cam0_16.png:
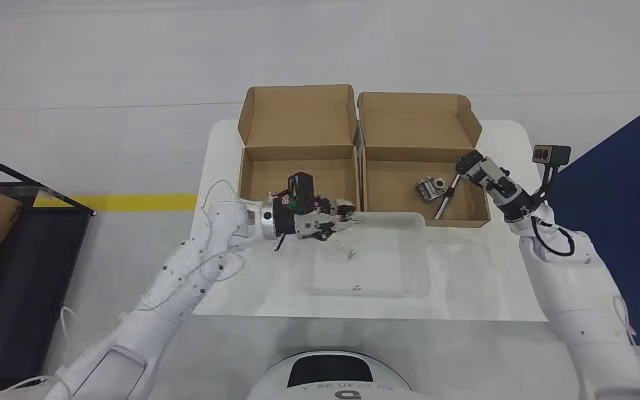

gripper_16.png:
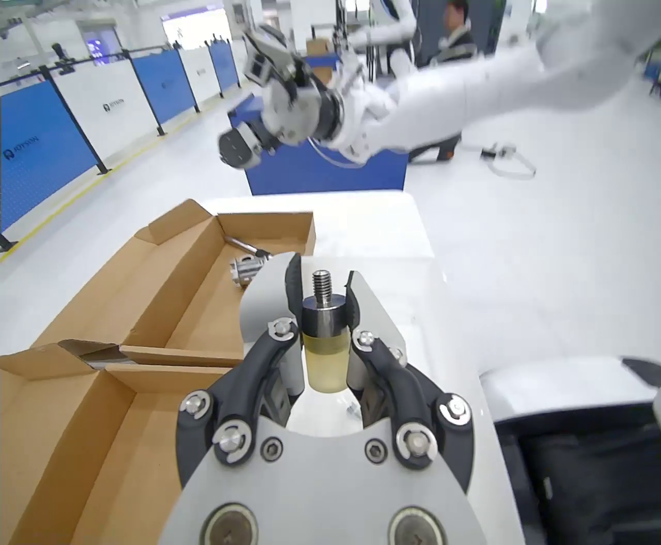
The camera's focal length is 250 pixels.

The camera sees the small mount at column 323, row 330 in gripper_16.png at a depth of 11.6 centimeters.
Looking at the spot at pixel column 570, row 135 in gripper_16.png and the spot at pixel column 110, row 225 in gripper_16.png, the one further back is the spot at pixel column 570, row 135 in gripper_16.png.
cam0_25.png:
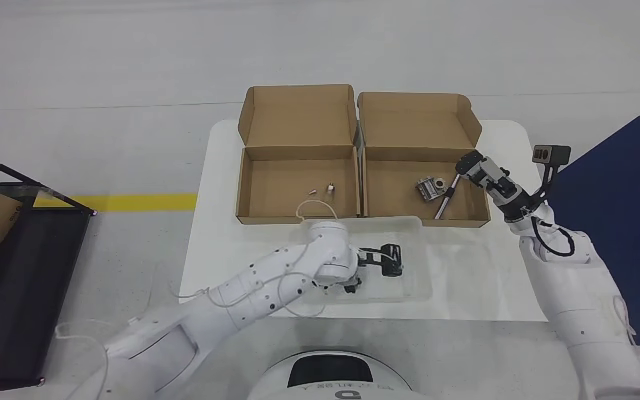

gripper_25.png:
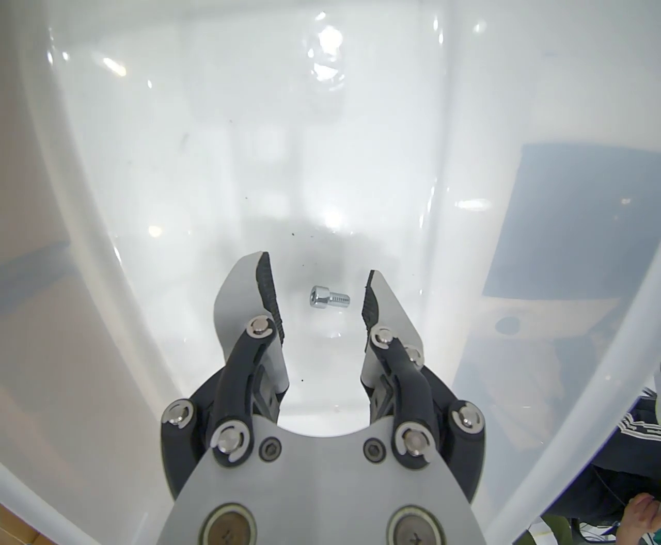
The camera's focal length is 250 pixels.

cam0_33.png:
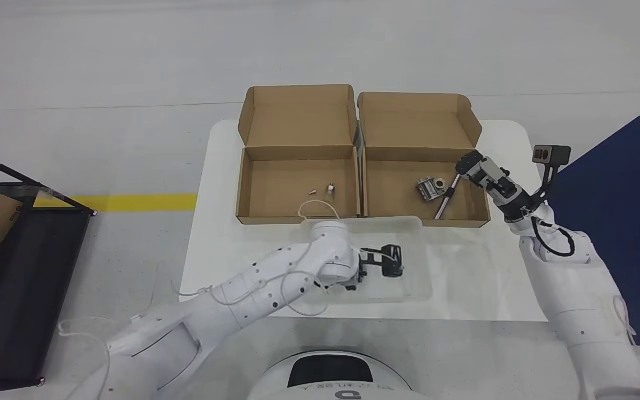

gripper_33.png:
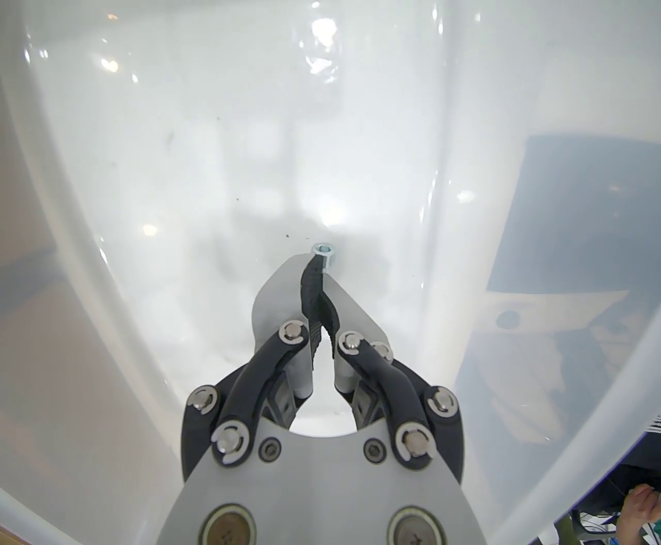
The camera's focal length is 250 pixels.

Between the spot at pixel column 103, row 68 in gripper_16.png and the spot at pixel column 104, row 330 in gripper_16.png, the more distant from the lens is the spot at pixel column 103, row 68 in gripper_16.png.
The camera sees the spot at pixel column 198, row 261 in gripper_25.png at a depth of 13.8 centimeters.
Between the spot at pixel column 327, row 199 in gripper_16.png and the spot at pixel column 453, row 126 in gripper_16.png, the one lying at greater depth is the spot at pixel column 327, row 199 in gripper_16.png.
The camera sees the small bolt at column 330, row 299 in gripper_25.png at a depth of 14.6 centimeters.
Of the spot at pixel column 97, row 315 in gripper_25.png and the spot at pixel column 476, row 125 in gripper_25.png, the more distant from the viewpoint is the spot at pixel column 97, row 315 in gripper_25.png.
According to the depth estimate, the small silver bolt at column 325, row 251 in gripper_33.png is 12.9 centimeters from the camera.
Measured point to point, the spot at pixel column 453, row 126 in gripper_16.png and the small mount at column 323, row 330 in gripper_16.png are 39.7 centimeters apart.
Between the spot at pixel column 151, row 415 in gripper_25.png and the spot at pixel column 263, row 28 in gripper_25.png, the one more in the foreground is the spot at pixel column 263, row 28 in gripper_25.png.
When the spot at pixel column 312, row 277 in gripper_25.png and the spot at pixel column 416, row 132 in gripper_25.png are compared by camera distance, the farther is the spot at pixel column 312, row 277 in gripper_25.png.
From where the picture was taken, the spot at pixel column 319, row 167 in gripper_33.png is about 11.0 centimeters away.
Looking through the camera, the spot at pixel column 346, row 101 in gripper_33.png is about 9.9 centimeters away.
